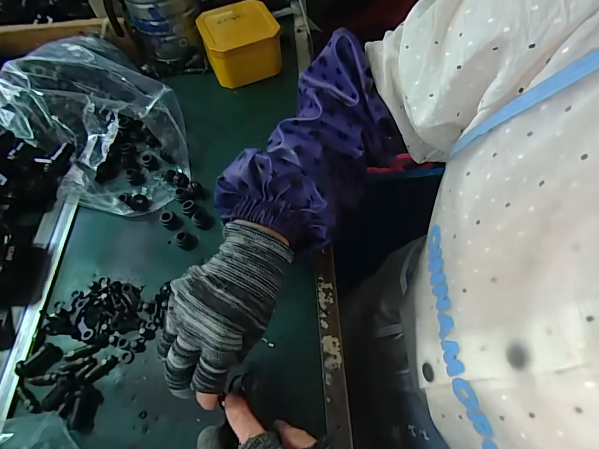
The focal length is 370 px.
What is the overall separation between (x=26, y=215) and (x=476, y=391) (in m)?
0.481

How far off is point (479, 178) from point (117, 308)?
33.3 cm

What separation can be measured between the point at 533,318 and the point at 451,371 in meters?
0.068

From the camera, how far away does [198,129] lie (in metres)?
0.485

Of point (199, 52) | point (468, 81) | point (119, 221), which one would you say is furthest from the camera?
point (199, 52)

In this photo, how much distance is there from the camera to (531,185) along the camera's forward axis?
0.188 meters

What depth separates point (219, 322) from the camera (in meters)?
0.234

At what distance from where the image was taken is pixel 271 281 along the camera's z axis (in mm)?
266

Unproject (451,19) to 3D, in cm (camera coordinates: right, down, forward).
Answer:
(10.2, -13.8, 24.2)

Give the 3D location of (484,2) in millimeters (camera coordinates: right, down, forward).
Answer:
(107, -128, 208)

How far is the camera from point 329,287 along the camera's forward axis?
36.9 centimetres

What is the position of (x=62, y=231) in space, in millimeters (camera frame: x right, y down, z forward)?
(-266, 7, 414)

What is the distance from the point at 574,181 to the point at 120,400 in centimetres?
36.6

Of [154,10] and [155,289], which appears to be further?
[154,10]

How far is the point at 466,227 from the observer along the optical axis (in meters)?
0.226

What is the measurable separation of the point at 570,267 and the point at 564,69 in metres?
0.096

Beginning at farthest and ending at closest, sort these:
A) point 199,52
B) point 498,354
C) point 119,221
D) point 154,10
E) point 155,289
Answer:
point 199,52 → point 154,10 → point 119,221 → point 155,289 → point 498,354

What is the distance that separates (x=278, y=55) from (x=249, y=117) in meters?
0.100

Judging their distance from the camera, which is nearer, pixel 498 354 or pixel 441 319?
pixel 498 354

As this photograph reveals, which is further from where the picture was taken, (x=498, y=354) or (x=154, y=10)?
(x=154, y=10)

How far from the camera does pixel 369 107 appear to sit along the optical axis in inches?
11.52

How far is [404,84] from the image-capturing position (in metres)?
0.267

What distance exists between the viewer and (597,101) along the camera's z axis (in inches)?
6.57
